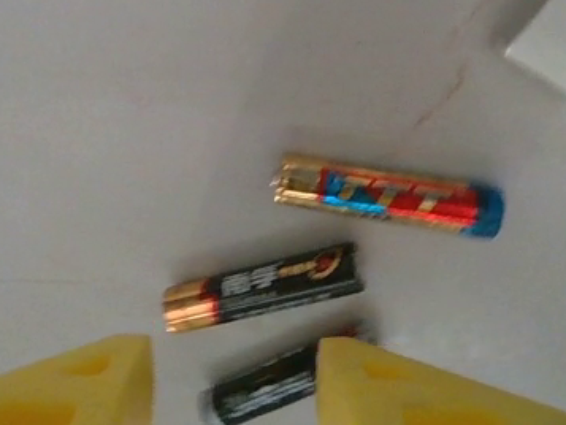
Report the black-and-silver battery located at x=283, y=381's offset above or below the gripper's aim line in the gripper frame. Shift 3.3 centimeters down.
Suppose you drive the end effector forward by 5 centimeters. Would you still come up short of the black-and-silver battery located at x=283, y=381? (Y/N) N
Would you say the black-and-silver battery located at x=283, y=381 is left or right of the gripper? It's right for the black-and-silver battery located at x=283, y=381.
